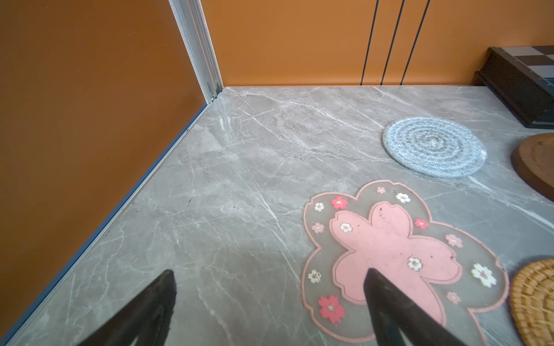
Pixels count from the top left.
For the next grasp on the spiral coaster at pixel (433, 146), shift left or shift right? right
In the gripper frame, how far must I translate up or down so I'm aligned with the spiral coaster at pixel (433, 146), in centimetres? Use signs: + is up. 0.7
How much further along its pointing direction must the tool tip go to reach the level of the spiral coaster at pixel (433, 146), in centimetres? 15.8
